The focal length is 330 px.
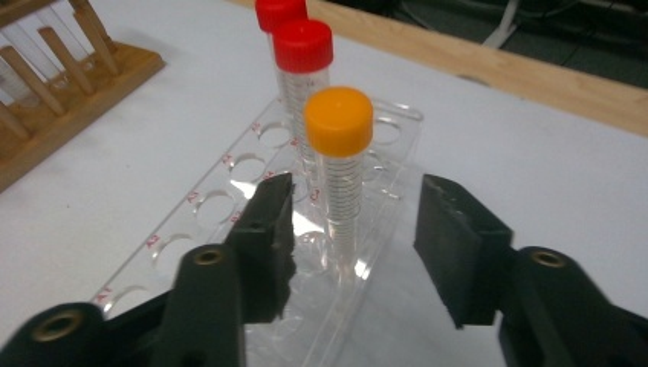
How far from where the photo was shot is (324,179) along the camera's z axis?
0.377 ft

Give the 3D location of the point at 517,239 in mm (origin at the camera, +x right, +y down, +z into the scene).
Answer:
(117, 34, 200)

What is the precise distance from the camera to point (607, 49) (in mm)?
1370

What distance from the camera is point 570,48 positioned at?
54.79 inches

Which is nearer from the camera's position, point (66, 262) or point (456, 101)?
point (66, 262)

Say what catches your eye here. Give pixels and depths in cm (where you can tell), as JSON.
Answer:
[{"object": "orange-capped tube", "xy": [340, 164], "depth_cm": 10.4}, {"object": "clear rack", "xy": [190, 230]}]

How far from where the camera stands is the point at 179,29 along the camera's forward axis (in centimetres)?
38.3

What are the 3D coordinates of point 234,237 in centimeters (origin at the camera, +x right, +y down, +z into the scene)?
(-2.0, 1.2, 7.4)

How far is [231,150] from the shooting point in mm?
160

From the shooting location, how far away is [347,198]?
120mm

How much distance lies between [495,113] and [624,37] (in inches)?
67.44

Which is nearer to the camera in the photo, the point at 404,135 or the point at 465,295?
the point at 465,295

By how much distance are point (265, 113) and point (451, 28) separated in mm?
1639

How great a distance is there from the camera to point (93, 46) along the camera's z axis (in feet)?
0.914

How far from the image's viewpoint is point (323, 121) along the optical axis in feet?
0.313

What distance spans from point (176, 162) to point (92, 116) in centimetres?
10.2

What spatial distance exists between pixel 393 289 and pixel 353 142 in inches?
4.64
